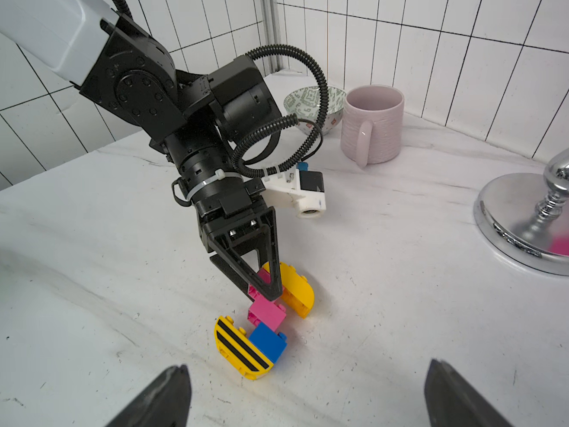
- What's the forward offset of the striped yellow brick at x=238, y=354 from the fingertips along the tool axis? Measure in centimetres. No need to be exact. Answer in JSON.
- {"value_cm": 12}
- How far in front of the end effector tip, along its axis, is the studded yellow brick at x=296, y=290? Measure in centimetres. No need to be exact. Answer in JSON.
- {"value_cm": 18}
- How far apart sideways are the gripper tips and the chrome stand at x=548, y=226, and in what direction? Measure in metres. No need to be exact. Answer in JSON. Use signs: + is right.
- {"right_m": 0.29}
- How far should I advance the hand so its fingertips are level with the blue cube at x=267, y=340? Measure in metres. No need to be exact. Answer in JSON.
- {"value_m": 0.13}
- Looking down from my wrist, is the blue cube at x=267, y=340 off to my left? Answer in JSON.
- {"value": true}
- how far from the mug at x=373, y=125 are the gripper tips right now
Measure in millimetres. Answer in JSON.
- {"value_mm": 387}
